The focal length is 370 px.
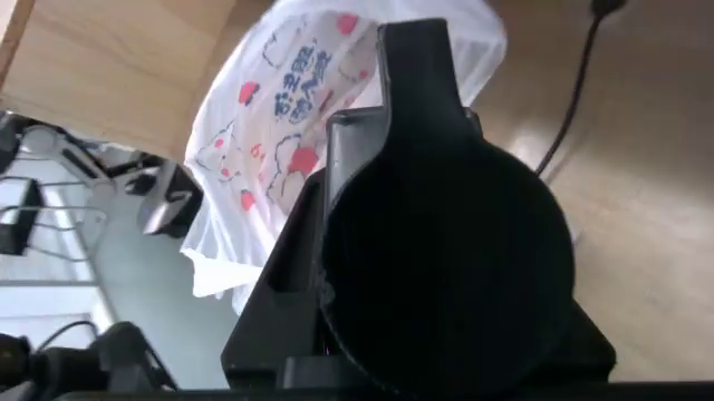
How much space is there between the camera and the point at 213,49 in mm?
675

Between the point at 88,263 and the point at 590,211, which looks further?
the point at 88,263

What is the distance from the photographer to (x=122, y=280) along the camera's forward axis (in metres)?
2.22

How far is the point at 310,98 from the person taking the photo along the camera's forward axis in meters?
0.43

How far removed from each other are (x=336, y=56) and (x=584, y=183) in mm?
281

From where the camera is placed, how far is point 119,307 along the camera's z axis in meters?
2.15

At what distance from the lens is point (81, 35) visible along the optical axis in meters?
0.55

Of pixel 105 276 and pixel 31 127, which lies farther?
pixel 105 276

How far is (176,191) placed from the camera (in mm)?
1752

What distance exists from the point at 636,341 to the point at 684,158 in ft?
0.42

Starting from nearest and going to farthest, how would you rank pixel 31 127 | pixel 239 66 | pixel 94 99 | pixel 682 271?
pixel 682 271, pixel 239 66, pixel 94 99, pixel 31 127

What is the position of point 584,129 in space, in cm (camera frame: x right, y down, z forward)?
(18.1, -5.5, 28.9)

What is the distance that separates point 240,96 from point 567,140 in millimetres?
296

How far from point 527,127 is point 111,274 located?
8.858 feet

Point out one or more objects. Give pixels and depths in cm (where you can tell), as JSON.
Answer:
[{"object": "cable", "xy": [578, 80]}, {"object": "printed shopping bag", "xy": [279, 100], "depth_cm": 40.8}, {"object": "round dark canister", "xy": [446, 267]}]

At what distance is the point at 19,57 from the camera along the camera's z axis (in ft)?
1.69

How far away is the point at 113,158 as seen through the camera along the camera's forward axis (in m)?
1.95

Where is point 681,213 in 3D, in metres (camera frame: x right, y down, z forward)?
(0.218, 0.010, 0.244)
